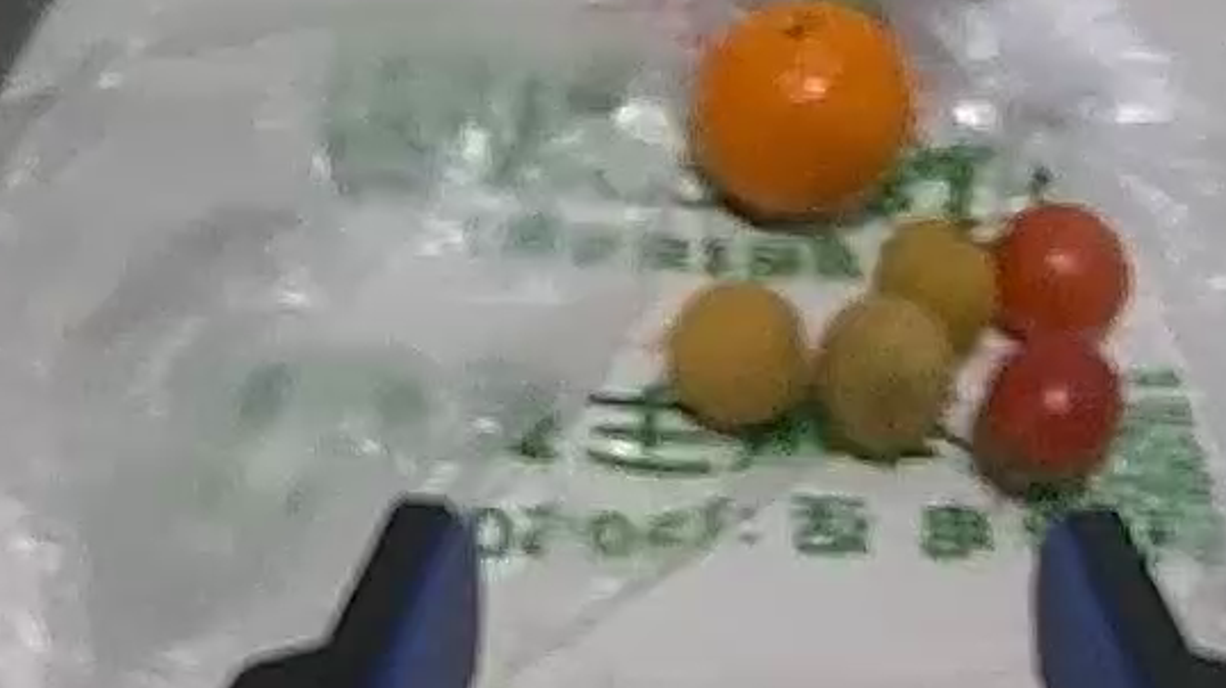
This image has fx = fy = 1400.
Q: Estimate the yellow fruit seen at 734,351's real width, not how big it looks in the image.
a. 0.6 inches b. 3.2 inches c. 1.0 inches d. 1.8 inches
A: c
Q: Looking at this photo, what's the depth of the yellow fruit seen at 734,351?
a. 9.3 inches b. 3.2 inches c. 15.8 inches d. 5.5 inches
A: a
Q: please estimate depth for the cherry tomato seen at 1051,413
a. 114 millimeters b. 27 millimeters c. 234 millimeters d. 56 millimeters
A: c
